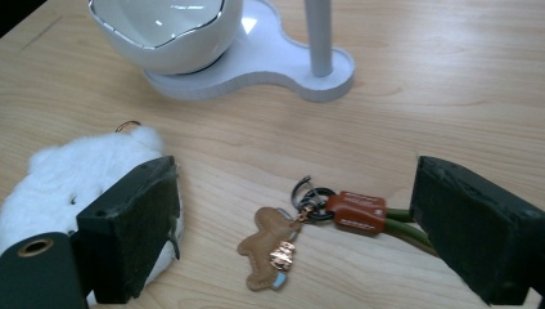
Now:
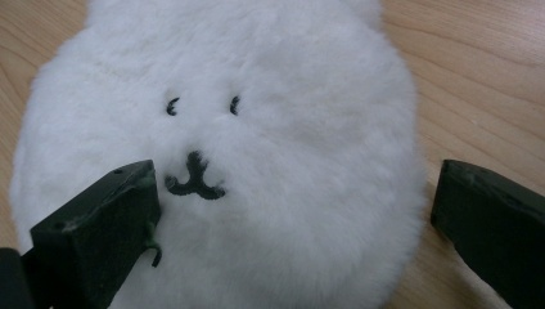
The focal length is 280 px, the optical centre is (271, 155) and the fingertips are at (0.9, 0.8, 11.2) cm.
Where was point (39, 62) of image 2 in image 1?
[4, 196]
